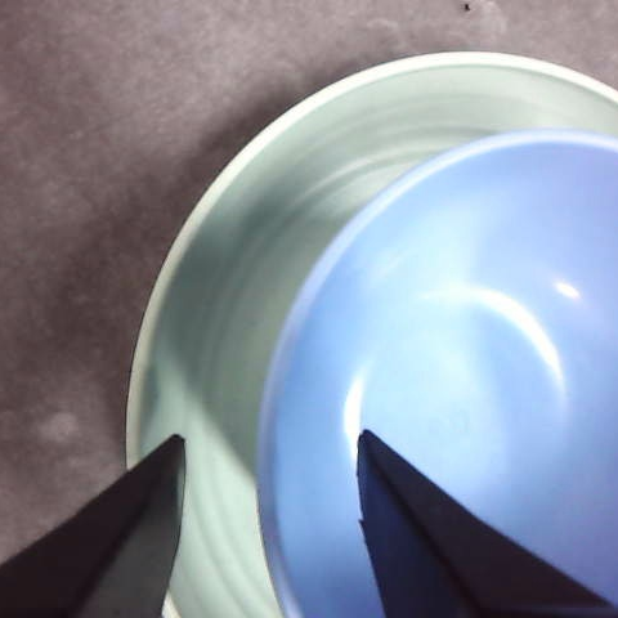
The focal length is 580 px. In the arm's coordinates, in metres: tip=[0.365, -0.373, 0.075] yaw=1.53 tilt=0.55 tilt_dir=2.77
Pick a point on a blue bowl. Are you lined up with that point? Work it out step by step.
Blue bowl: at (486, 321)
Where the gripper would land: (278, 450)
Error right in the image ≈ 0.070 m
Error up in the image ≈ 0.034 m
Image right, in the arm's axes = (cos(yaw), sin(yaw)) = (cos(1.53), sin(1.53)) = (0.041, 0.999)
Image up, in the arm's axes = (-sin(yaw), cos(yaw)) = (-0.999, 0.041)
Move = error right × image right + error up × image up = 0.070 × (0.041, 0.999) + 0.034 × (-0.999, 0.041) = (-0.031, 0.071) m
Goal = tip + move = (0.365, -0.373) + (-0.031, 0.071) = (0.334, -0.302) m
Length of the move = √((-0.031)² + 0.071²) = 0.077 m
Lined up (within 0.02 m)? 0.077 ≥ 0.02, so no
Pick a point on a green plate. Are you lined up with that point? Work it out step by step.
Green plate: at (251, 241)
Where the gripper would land: (278, 450)
Error right in the image ≈ -0.001 m
Error up in the image ≈ 0.052 m
Image right, in the arm's axes = (cos(yaw), sin(yaw)) = (cos(1.53), sin(1.53)) = (0.041, 0.999)
Image up, in the arm's axes = (-sin(yaw), cos(yaw)) = (-0.999, 0.041)
Move = error right × image right + error up × image up = -0.001 × (0.041, 0.999) + 0.052 × (-0.999, 0.041) = (-0.052, 0.001) m
Goal = tip + move = (0.365, -0.373) + (-0.052, 0.001) = (0.313, -0.372) m
Length of the move = √((-0.052)² + 0.001²) = 0.052 m
Lined up (within 0.02 m)? 0.052 ≥ 0.02, so no
